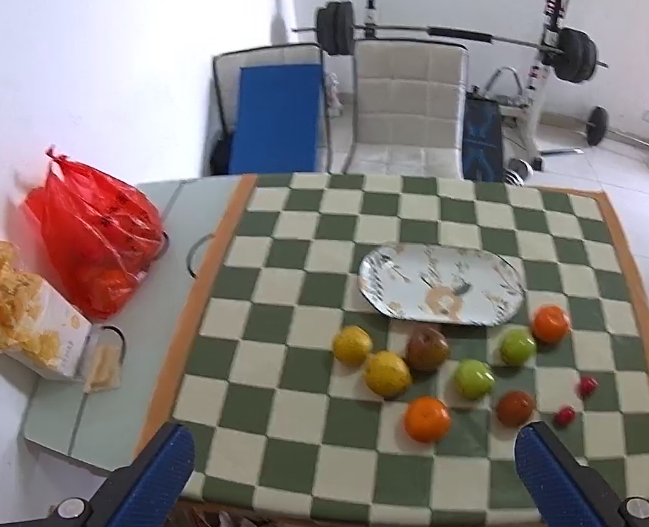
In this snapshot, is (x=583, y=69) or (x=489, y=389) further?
(x=583, y=69)

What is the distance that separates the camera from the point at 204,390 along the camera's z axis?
56.2cm

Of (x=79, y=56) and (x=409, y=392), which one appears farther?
(x=79, y=56)

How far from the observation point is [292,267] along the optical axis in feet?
2.29

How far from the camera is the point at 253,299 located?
0.66 m

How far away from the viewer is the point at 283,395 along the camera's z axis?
0.55 meters

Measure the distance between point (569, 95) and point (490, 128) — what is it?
881 mm

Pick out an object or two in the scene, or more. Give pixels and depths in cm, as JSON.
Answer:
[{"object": "brownish fruit", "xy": [426, 347], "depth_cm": 51.3}]

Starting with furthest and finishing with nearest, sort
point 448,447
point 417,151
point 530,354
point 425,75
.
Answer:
point 417,151 > point 425,75 > point 530,354 > point 448,447

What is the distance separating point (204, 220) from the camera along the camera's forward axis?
80.9 cm

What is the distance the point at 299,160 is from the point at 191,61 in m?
0.51

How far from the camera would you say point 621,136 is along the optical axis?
212.4 cm

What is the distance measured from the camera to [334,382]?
55.2 centimetres

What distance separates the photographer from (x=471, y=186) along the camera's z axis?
0.80 m

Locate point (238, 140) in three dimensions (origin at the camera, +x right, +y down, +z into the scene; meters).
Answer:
(-0.293, -0.420, 1.269)

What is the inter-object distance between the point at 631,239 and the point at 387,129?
1.40 metres

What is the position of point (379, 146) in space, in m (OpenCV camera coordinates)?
(0.201, -0.442, 1.417)

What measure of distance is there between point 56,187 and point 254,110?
833 millimetres
